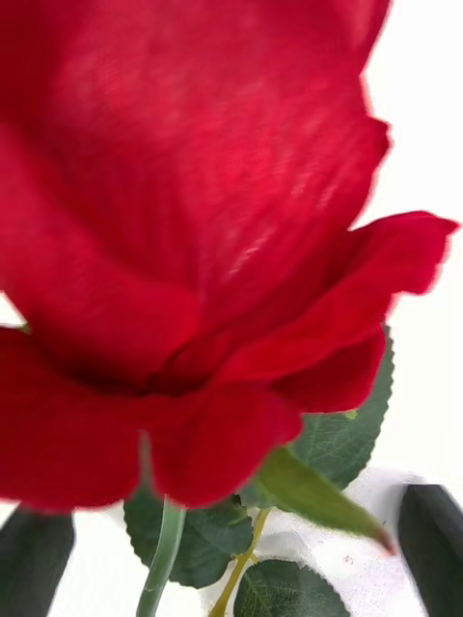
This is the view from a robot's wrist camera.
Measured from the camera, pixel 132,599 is 11.8 centimetres away.
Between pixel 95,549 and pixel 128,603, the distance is 2.1 centimetres.
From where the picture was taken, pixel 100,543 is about 11.7 centimetres away.
